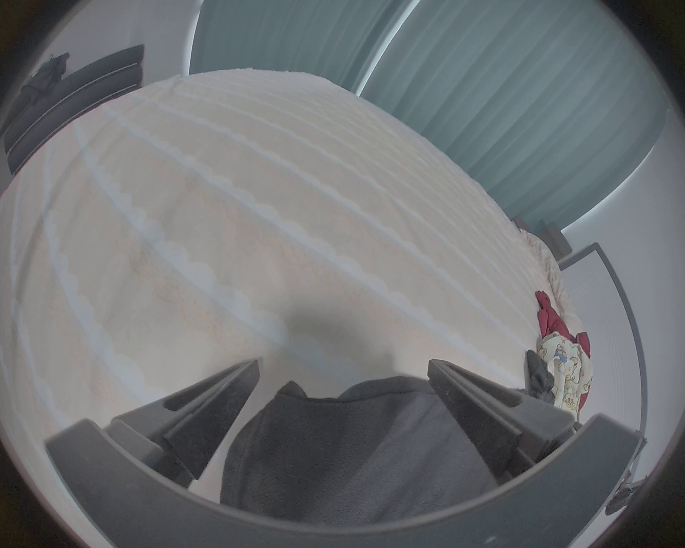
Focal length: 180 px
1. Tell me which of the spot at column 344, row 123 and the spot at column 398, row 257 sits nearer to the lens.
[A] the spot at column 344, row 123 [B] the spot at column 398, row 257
B
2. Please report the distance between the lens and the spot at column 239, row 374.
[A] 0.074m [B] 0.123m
A
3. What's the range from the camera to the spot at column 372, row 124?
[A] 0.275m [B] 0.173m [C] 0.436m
C
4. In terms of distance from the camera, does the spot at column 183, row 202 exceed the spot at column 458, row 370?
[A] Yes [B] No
A
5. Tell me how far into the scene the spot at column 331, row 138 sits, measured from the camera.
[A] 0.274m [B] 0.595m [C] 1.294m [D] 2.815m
A
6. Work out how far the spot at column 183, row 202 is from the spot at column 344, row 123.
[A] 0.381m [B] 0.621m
A
